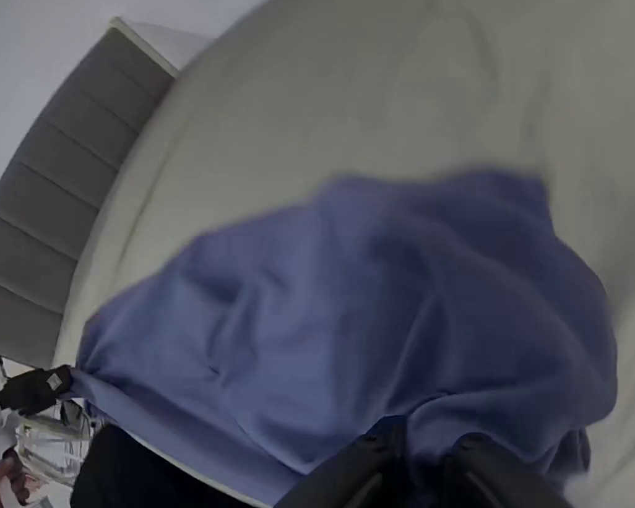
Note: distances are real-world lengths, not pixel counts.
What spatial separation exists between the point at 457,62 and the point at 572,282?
0.219m

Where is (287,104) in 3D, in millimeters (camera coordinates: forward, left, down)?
(393, 42, -172)

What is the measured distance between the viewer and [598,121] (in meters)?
0.155

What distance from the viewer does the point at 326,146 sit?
11.86 inches

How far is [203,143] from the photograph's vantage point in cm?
51.7

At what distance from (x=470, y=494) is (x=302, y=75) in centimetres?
45.3

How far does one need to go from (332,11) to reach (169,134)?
420mm

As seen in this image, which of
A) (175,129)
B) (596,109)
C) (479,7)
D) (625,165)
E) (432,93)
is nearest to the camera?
(625,165)

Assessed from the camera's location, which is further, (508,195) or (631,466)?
(508,195)

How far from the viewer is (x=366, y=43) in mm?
361

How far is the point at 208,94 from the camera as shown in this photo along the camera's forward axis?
26.05 inches

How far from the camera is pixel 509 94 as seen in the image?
205 millimetres

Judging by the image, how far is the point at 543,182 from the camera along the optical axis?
0.164 m

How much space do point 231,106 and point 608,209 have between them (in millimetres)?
523

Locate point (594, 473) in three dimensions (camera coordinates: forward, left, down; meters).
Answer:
(0.093, -0.108, 0.093)

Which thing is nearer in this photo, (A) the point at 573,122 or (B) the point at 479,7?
(A) the point at 573,122

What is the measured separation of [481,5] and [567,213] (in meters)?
0.271

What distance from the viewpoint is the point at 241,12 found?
1033 mm

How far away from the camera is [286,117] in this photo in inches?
14.87

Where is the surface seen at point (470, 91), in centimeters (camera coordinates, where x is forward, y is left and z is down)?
(22.8, -10.7, -12.5)

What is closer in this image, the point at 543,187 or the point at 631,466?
the point at 631,466

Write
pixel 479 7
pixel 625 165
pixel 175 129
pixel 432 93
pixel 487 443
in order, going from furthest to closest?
1. pixel 175 129
2. pixel 479 7
3. pixel 432 93
4. pixel 625 165
5. pixel 487 443

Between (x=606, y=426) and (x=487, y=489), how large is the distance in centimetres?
9.3
